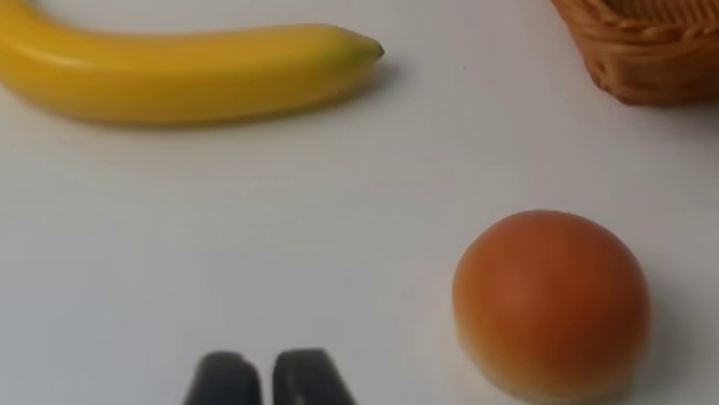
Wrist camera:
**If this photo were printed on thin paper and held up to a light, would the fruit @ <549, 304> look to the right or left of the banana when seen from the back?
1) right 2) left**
2) left

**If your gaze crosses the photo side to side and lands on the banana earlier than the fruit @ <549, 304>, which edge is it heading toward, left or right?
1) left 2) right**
2) right

